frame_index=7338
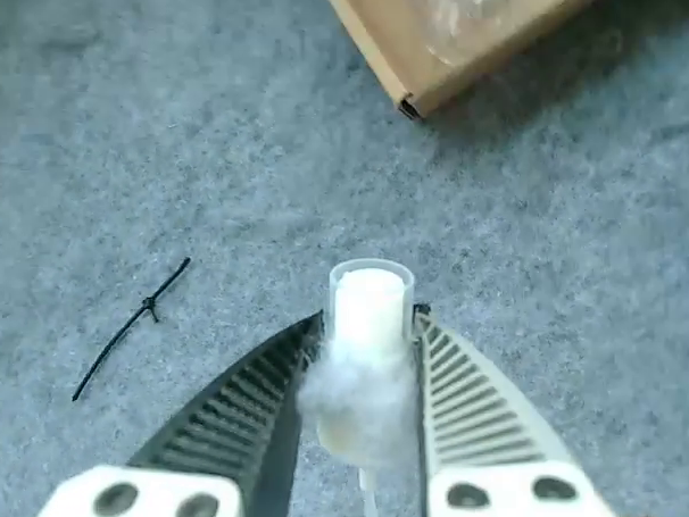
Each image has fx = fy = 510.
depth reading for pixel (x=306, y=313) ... 9.3 in
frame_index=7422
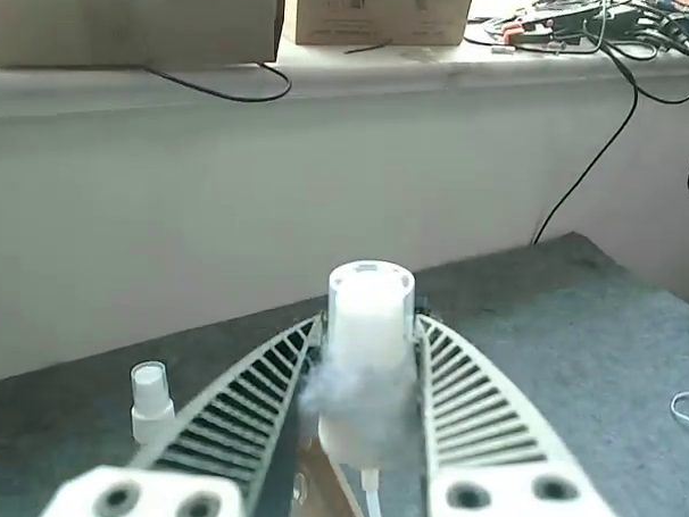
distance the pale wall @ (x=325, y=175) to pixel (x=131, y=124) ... 7.3 in
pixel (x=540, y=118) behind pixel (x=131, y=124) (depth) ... 8.7 in
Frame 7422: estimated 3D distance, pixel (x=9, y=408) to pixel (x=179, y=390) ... 5.3 in
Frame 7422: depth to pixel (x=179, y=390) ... 18.1 in
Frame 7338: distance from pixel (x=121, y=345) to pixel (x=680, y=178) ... 10.3 in
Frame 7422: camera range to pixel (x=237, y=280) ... 20.3 in
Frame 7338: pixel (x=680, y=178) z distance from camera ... 7.4 in
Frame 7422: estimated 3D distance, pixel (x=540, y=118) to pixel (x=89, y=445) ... 22.7 in
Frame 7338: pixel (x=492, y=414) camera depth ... 3.7 in
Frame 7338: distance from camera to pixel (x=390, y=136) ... 8.4 in
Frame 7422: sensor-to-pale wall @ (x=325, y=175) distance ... 20.0 in
